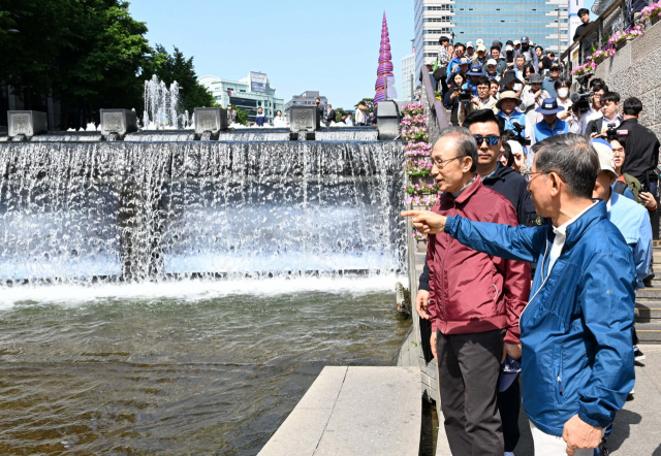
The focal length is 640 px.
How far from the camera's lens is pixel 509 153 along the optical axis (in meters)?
4.52

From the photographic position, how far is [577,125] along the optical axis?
29.7 feet

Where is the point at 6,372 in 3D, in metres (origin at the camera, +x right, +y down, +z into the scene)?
(-3.58, 1.61, 7.12)

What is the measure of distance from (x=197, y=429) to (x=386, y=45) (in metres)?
36.2

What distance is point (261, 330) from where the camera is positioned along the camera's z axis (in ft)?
28.7

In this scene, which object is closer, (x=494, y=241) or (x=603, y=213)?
(x=603, y=213)

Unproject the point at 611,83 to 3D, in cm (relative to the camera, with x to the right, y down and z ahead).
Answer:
(537, -277, 1227)

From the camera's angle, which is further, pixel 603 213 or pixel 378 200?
pixel 378 200

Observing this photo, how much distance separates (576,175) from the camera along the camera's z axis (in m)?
2.27

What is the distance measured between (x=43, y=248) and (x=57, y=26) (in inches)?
991

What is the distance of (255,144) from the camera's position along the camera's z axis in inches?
554

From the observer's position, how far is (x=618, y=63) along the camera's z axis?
11961mm

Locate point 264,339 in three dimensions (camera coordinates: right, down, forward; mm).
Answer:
(-840, 1435, 8242)

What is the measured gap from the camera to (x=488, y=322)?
294 centimetres

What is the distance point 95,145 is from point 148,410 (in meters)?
9.68

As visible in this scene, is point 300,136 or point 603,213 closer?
point 603,213

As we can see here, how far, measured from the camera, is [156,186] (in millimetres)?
14141

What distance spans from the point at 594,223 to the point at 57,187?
1396 centimetres

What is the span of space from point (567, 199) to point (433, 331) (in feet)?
4.07

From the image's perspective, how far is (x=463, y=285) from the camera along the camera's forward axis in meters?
3.00

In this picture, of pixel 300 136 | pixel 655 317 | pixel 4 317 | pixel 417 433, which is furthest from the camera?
pixel 300 136

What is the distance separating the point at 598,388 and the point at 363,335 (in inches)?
249

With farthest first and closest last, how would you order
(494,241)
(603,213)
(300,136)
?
(300,136), (494,241), (603,213)
